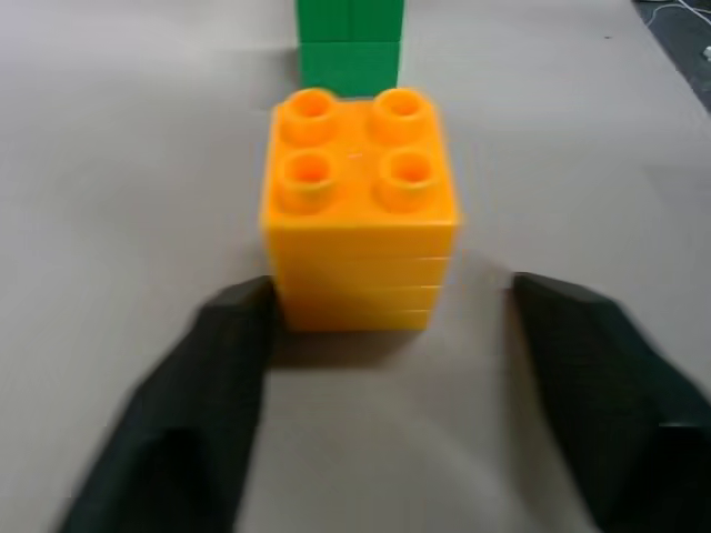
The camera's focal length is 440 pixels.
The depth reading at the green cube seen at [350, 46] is 134 mm.
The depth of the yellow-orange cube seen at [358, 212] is 74 mm.
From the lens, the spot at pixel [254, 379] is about 82 mm away.
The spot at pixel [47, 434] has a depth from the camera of 85 mm.
